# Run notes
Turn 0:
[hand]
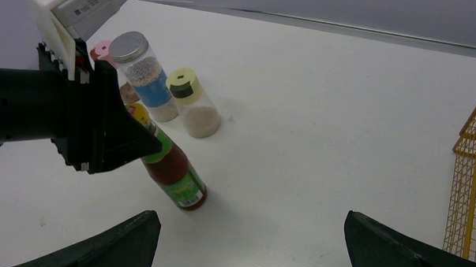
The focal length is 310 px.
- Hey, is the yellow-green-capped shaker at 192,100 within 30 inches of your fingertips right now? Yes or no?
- Yes
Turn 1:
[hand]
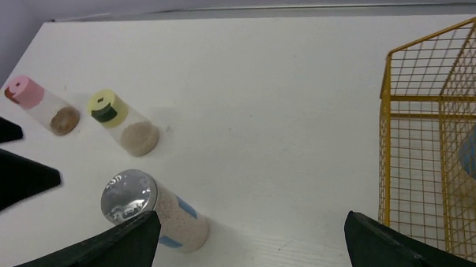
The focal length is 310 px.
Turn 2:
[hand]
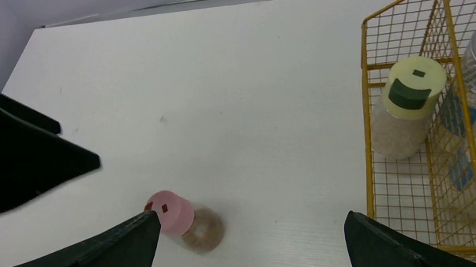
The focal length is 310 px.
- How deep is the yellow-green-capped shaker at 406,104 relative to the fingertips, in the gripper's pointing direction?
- Roughly 5.5 inches.
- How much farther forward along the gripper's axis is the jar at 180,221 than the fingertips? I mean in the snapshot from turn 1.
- That'd be 4.2 inches.
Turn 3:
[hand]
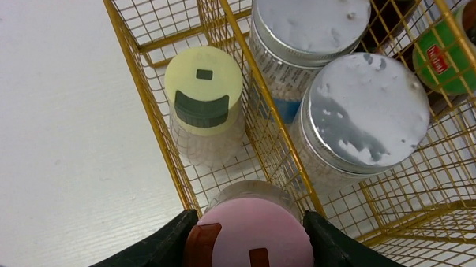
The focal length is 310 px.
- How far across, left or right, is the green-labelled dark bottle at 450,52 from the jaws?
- It's 3.6 inches to the right.
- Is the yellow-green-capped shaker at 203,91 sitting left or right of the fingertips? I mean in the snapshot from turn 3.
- Hmm, left.
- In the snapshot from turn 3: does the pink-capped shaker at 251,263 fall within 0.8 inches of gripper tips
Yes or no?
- No
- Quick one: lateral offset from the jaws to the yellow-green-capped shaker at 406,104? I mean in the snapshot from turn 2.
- Roughly 5.3 inches to the right for the yellow-green-capped shaker at 406,104.
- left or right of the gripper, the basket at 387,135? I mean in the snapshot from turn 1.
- Right.
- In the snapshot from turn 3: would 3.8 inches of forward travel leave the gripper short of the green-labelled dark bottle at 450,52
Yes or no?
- No
